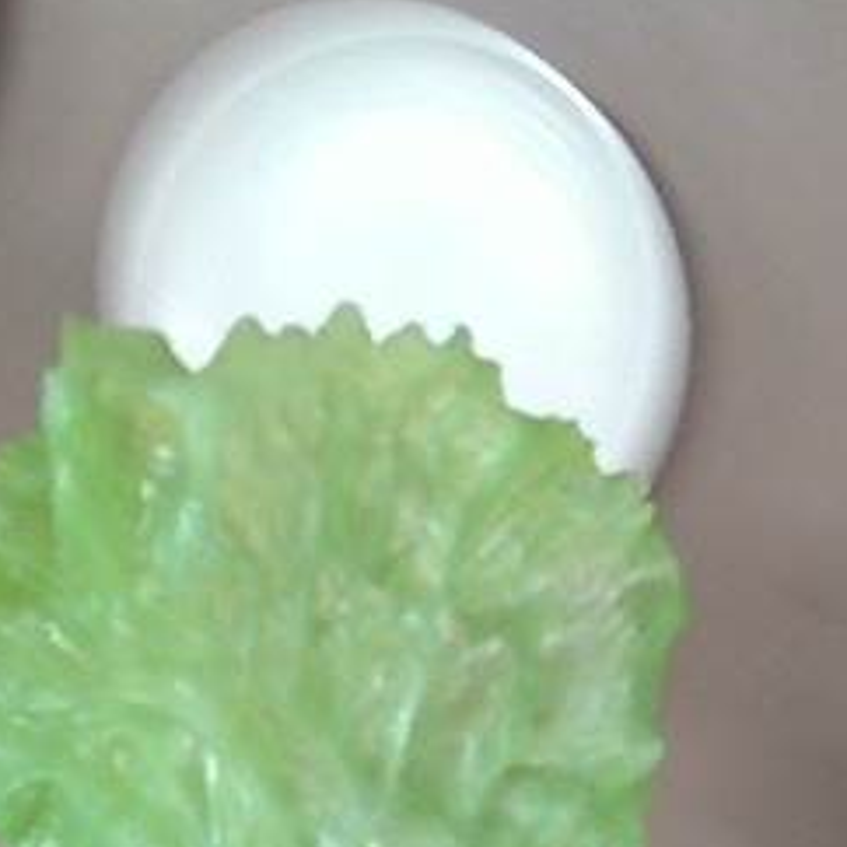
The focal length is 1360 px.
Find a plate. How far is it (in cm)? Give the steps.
Location: (369, 152)
Edges: (134, 138), (680, 276)
Size in pixels = √((680 - 134)² + (276 - 138)²) = 563 px
Actual size ≈ 19.8 cm
Depth = focal length × actual size / size in pixels = 1360 × 19.8 / 563 = 47.8 cm
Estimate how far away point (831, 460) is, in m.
0.448
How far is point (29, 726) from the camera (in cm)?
14.0
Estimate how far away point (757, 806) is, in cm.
48.9
